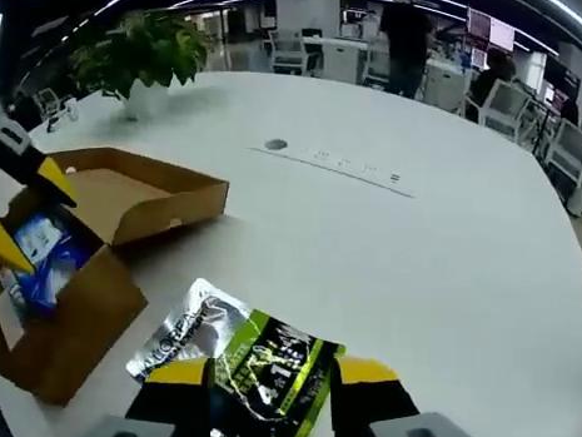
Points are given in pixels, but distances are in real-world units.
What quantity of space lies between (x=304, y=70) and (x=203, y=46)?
9.010 feet

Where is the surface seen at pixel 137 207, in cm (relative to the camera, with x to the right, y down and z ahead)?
(-11.5, -1.1, 17.5)

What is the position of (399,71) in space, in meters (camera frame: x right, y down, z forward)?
(1.102, -1.481, 2.190)

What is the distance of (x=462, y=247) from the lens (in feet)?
0.960

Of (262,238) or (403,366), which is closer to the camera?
(403,366)

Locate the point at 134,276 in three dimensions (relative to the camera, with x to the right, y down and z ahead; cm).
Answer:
(-17.4, 6.2, 25.2)

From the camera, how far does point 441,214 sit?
33.9cm

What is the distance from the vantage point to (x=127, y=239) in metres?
0.182

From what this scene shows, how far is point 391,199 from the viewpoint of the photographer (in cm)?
35.7

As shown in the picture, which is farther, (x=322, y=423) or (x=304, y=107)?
(x=304, y=107)

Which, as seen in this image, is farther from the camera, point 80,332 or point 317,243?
point 317,243

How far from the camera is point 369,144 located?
483 millimetres

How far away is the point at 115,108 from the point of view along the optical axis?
807 mm

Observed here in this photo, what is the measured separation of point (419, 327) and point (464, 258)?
12.7cm

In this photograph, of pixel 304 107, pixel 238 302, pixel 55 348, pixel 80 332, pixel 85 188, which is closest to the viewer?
pixel 55 348

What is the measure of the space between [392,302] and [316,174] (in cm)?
22.6

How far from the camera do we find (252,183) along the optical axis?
378mm

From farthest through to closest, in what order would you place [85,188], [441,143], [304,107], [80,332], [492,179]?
1. [304,107]
2. [441,143]
3. [492,179]
4. [85,188]
5. [80,332]

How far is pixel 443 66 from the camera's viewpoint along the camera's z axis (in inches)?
81.36

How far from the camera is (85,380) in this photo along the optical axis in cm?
15.7

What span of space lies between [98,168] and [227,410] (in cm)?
44.9

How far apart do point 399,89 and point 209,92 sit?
2.252m

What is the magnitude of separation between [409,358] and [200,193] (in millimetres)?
253
